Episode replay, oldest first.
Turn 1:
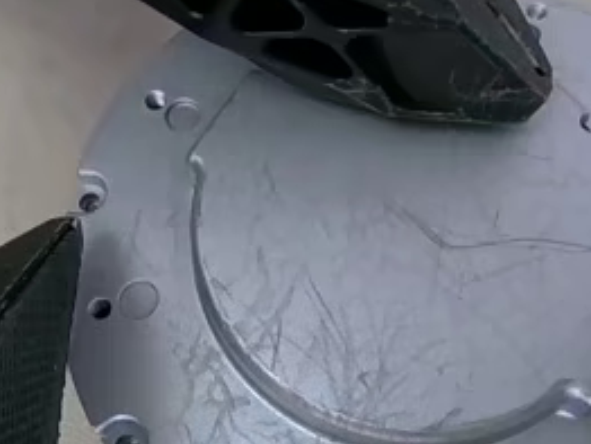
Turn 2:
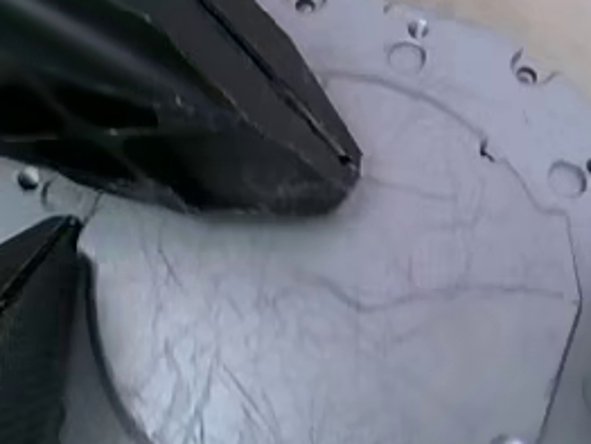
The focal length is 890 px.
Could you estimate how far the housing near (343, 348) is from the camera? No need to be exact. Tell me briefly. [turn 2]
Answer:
Somewhere near 10 centimetres.
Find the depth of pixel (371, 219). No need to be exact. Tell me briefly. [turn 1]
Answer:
Approximately 10 centimetres.
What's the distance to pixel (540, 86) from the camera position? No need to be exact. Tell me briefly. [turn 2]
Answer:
It's 11 centimetres away.
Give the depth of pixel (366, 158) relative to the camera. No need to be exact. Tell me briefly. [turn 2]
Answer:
Maybe 10 centimetres.
